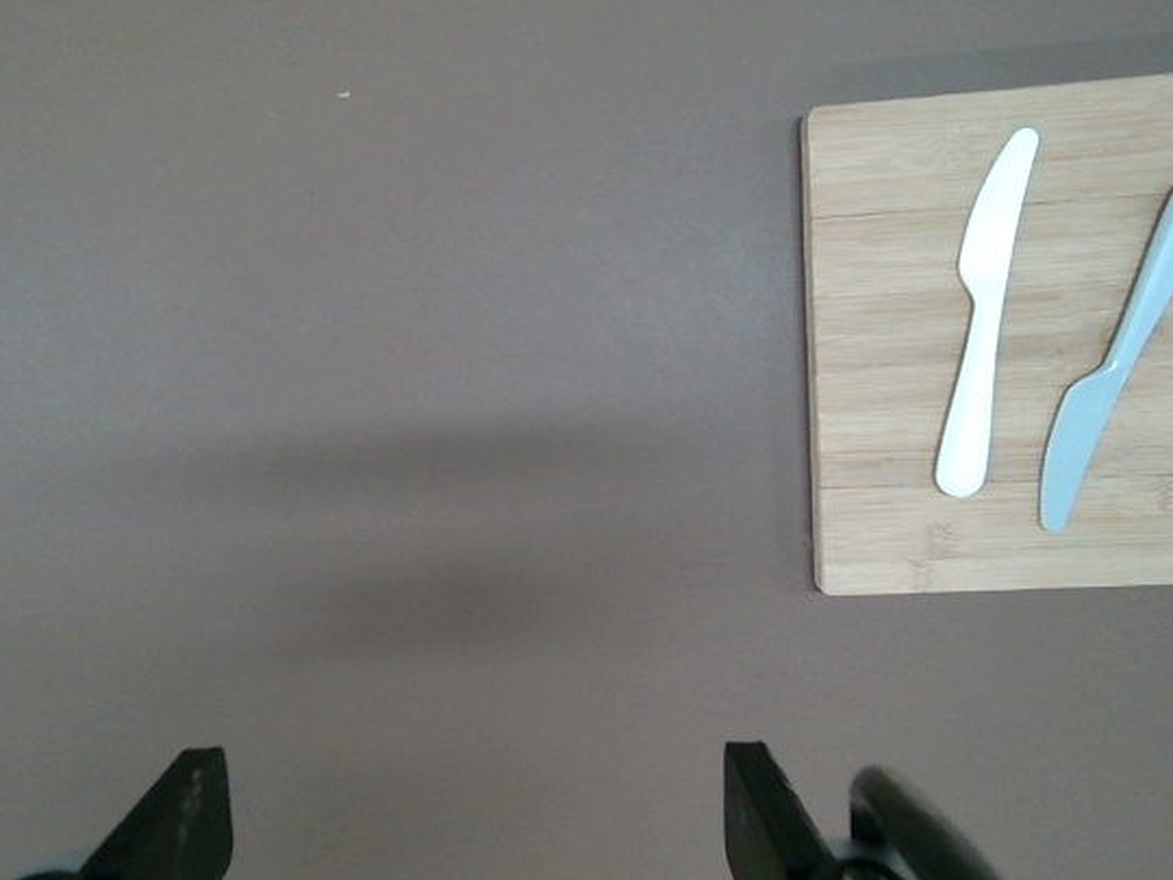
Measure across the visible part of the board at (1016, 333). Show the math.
True size ≈ 23.8 cm
Endpoints: (1010, 89), (1024, 586)
Size in pixels = √((1024 − 1010)² + (586 − 89)²) = 497 px
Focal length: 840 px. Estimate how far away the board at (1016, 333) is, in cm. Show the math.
Distance = focal length × true size / size in pixels = 840 × 23.8 / 497 = 40.2 cm
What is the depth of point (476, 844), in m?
0.466
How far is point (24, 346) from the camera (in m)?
0.461
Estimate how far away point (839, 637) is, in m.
0.436
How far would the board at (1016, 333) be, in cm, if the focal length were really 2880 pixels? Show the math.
Distance = focal length × true size / size in pixels = 2880 × 23.8 / 497 = 137.9 cm
